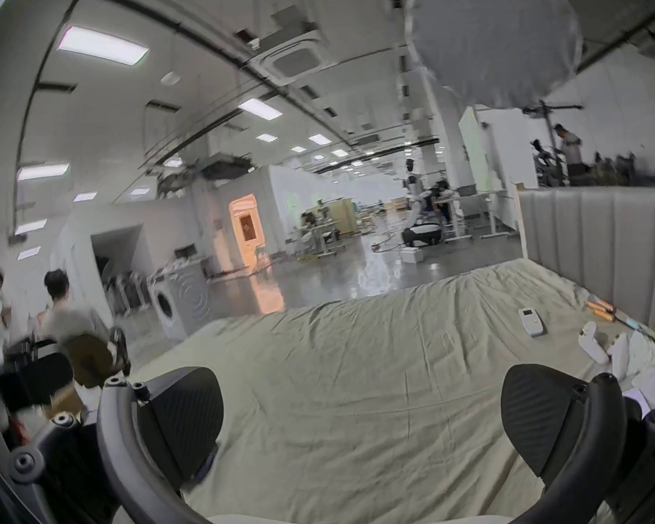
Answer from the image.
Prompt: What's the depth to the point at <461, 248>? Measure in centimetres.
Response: 327.8 centimetres

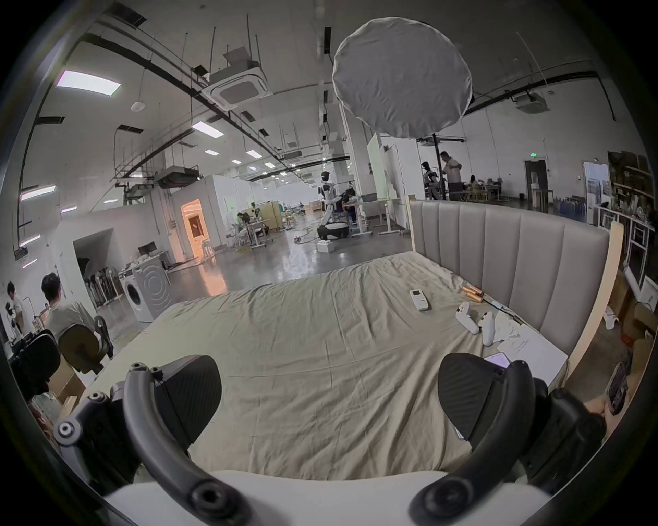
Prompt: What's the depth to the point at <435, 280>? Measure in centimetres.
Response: 82.6 centimetres

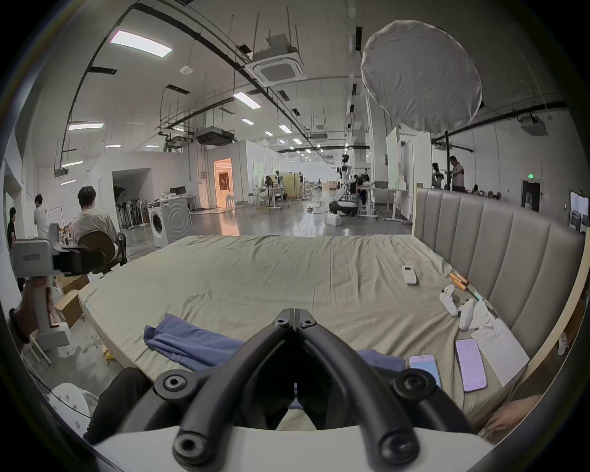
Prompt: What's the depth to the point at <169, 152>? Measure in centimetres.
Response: 599.8 centimetres

